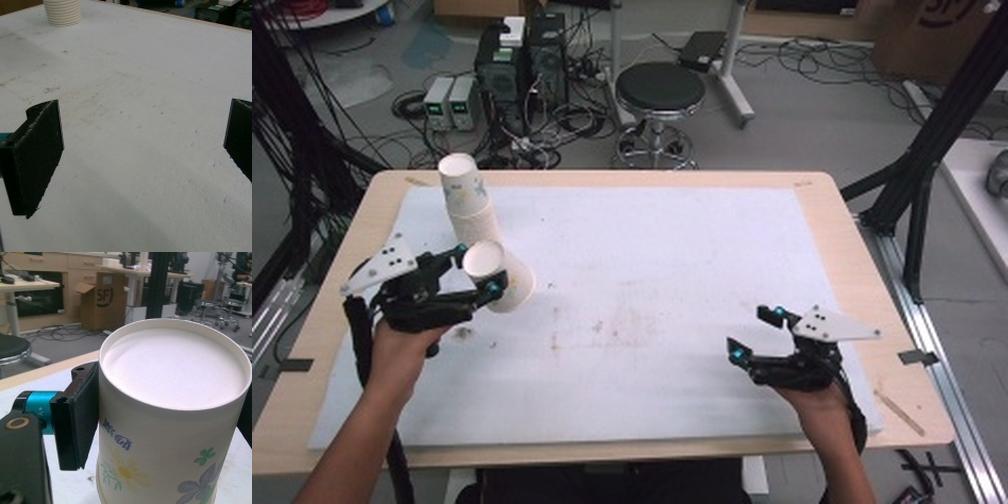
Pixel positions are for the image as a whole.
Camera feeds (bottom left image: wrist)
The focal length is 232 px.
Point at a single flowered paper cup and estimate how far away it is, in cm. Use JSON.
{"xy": [169, 408], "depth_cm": 7.2}
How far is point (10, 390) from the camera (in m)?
0.395
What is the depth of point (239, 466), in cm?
30.5
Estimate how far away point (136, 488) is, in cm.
9.2
